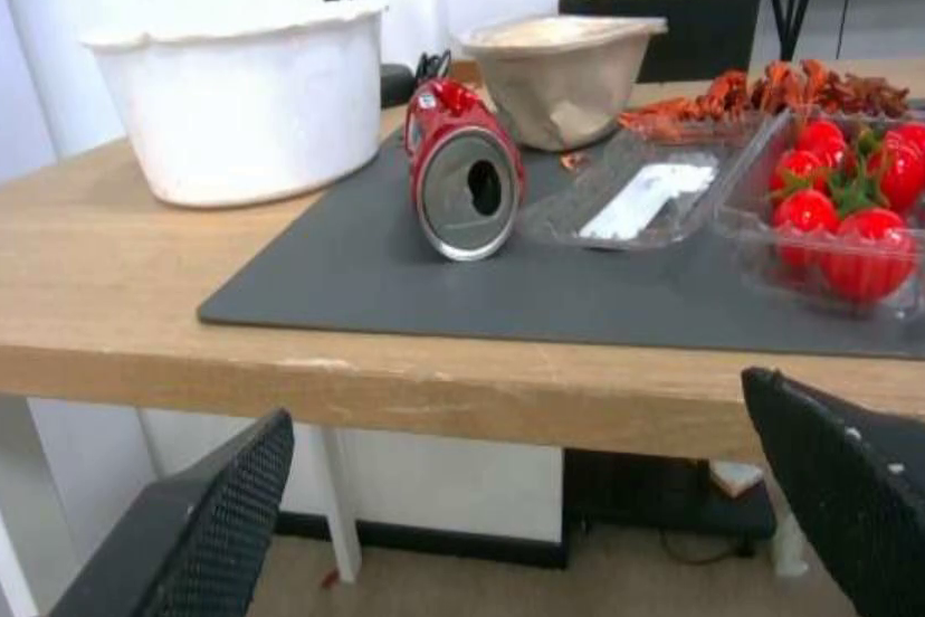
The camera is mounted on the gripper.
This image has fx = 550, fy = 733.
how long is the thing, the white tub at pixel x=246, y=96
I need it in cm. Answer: 18.8 centimetres
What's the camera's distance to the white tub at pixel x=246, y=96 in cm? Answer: 36.1 centimetres
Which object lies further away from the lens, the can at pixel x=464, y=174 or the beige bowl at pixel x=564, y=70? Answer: The beige bowl
